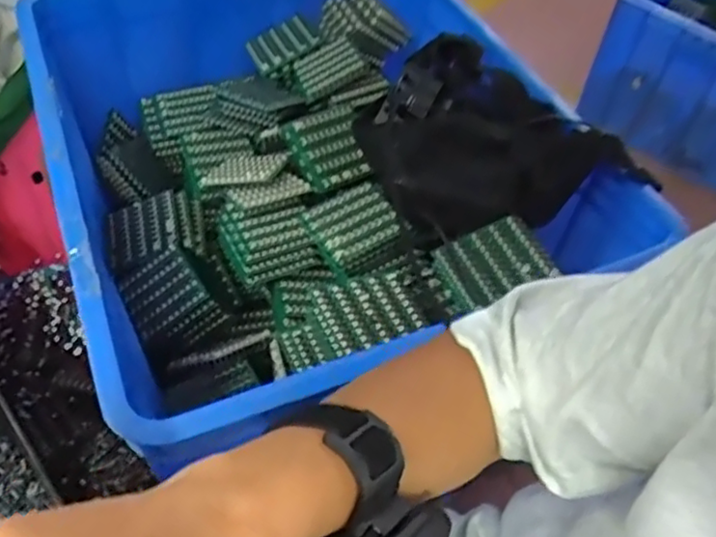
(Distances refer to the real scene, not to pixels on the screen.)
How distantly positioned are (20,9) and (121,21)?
124 millimetres

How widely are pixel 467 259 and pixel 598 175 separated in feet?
0.505

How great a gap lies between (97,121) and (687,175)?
1596 mm

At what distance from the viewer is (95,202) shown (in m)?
0.743

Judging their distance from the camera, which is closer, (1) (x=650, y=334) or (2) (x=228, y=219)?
(1) (x=650, y=334)

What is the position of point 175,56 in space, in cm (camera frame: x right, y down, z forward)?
(-23.9, -27.7, 85.3)

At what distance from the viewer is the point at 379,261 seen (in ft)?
2.017

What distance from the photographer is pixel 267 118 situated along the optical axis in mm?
786

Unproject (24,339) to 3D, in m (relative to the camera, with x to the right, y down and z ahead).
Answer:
(-0.383, 0.081, 0.750)

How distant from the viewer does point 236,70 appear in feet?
2.853

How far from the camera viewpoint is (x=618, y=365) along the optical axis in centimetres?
28.7

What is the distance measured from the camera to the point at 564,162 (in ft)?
1.930

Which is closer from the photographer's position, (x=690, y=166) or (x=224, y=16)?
(x=224, y=16)

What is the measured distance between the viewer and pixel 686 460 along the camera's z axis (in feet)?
0.892

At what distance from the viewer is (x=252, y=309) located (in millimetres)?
733

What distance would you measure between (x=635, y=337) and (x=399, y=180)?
0.352m

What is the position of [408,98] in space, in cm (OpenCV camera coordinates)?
(4.8, -16.2, 62.4)

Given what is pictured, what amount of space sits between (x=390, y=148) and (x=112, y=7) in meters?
0.437

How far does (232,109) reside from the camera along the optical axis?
2.633ft

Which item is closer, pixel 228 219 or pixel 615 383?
pixel 615 383

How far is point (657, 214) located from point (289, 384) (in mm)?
373

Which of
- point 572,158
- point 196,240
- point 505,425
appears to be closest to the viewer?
point 505,425

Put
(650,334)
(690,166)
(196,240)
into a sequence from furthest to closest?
(690,166), (196,240), (650,334)
